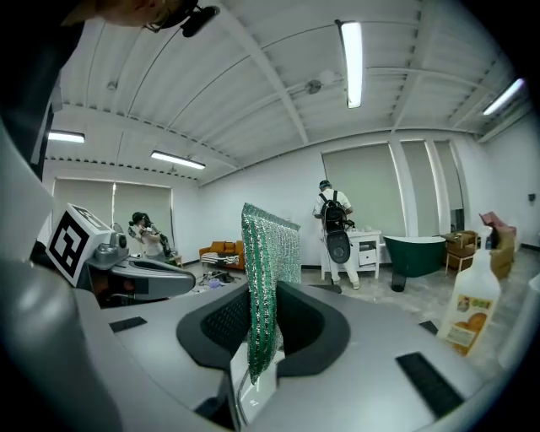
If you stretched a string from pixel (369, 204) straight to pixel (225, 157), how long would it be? Around 341 cm
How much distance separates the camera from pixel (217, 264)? Around 302 cm
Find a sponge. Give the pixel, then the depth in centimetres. (266, 287), 9 cm
